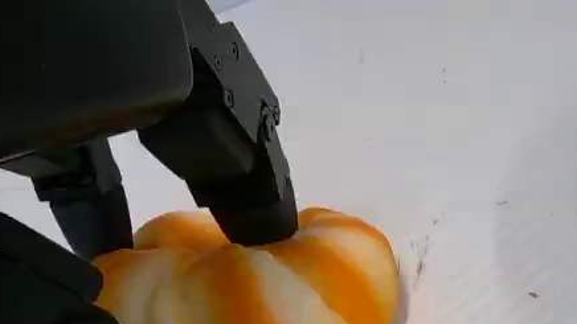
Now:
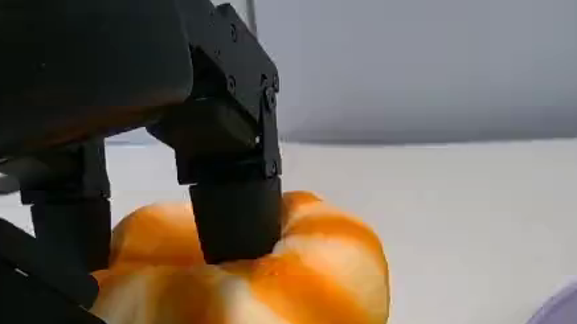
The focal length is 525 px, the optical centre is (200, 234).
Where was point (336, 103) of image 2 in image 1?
out of view
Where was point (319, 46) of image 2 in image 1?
out of view
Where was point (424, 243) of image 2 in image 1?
[549, 10]
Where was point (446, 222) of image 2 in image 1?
out of view
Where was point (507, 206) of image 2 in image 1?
out of view
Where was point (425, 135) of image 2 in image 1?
out of view
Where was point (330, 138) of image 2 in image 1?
out of view
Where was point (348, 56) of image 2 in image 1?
out of view
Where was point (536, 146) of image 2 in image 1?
out of view
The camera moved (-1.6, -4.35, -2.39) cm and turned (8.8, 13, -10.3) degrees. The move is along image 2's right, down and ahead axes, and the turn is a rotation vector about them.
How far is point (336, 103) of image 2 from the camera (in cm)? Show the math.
In image 1: out of view, so can't triangulate
Depth by eye ≈ 39.5 cm
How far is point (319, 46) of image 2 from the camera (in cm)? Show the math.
In image 1: out of view, so can't triangulate
Depth by eye ≈ 37.2 cm
